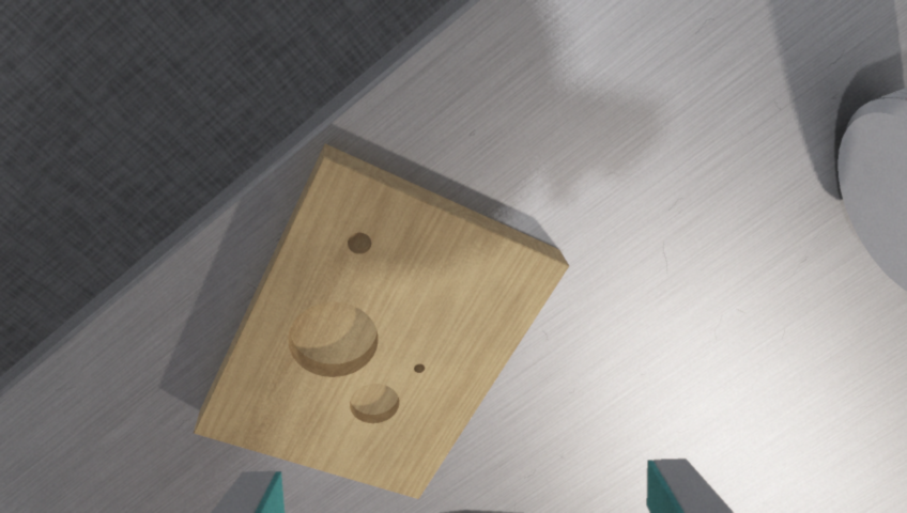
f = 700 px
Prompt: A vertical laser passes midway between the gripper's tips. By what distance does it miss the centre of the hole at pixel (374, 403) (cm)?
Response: 8.8 cm

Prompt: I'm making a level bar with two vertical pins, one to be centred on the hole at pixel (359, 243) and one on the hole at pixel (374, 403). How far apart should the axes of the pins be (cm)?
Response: 7.8 cm

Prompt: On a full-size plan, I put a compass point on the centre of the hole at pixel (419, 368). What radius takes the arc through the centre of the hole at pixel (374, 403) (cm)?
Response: 2.6 cm

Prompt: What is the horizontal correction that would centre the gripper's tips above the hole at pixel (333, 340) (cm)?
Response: 6.2 cm

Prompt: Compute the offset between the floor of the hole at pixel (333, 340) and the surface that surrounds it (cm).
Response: 1.0 cm

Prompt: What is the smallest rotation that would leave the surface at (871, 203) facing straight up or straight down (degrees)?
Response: 90°

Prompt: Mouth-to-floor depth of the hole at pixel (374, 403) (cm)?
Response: 0.6 cm

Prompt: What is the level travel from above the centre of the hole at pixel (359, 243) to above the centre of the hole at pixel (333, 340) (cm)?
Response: 4.6 cm

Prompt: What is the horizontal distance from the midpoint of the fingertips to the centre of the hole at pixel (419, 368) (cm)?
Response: 6.9 cm

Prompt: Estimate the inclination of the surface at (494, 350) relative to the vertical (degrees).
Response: 90°

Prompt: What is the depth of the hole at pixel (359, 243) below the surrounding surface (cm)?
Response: 0.5 cm

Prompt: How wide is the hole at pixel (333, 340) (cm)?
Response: 3.7 cm

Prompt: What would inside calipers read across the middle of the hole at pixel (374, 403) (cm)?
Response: 2.2 cm

